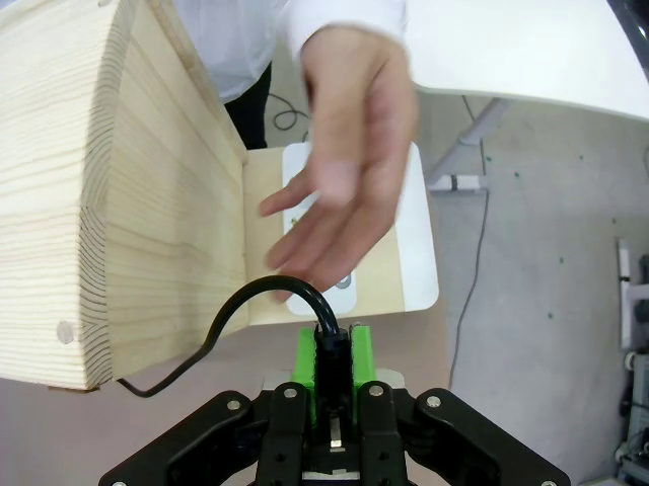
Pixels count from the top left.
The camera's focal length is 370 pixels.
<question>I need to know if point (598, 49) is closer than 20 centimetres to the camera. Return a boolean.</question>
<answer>False</answer>
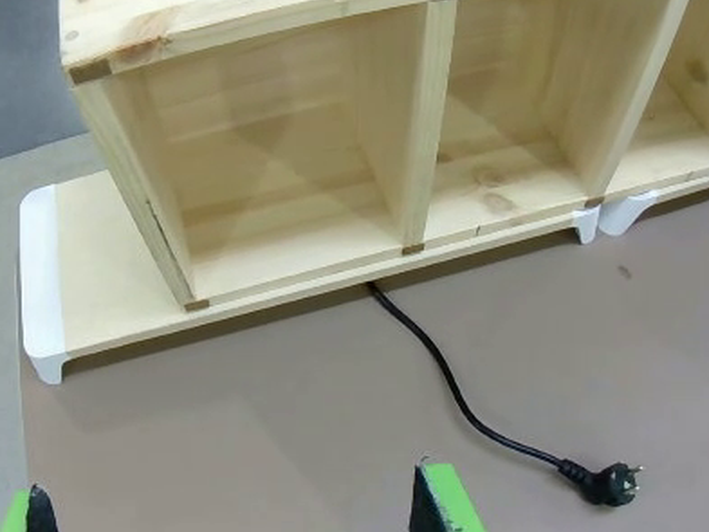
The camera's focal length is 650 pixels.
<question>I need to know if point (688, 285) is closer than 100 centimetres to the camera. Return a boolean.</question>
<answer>True</answer>
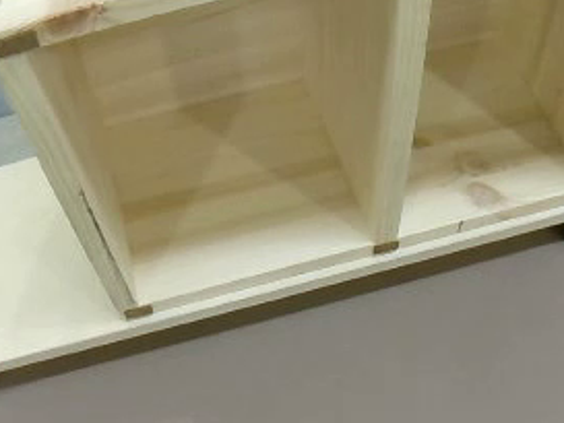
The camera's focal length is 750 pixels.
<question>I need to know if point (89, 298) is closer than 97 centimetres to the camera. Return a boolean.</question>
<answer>True</answer>
